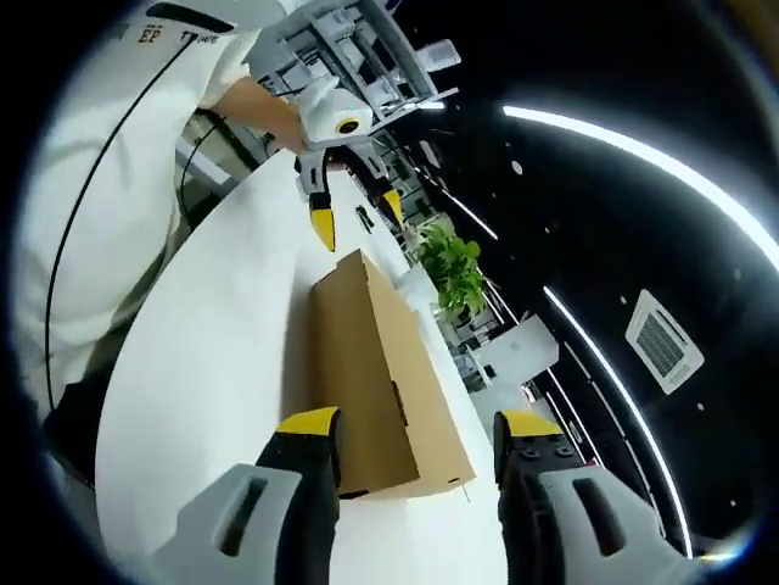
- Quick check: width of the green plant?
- 7.1 in
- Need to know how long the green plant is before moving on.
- 12.4 in
